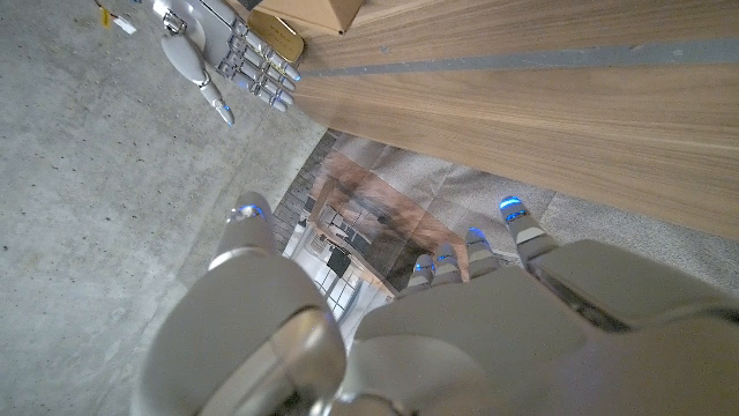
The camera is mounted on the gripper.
Give me the depth of the surface at (389, 35). Use inches. Round it. Just the number.
=> 13
Find out if the surface at (493, 64) is farther than 20 inches from the camera
=> No.
Is the surface at (537, 47) nearer to the camera than the surface at (329, 149), or the other way round?
=> surface at (537, 47)
Can you tell how far the surface at (360, 60) is from the camera in inches? Round it. Just the number.
=> 17
Is the surface at (398, 244) in front of the surface at (547, 179), as seen from the camera?
=> No.
Please compute the straight-line distance between the surface at (329, 149) and the surface at (547, 179). Use inches. Round it. Just the number.
=> 27
Tell me the distance between the surface at (360, 60) and the surface at (537, 47). Use inches. Round it. Just the number.
=> 11
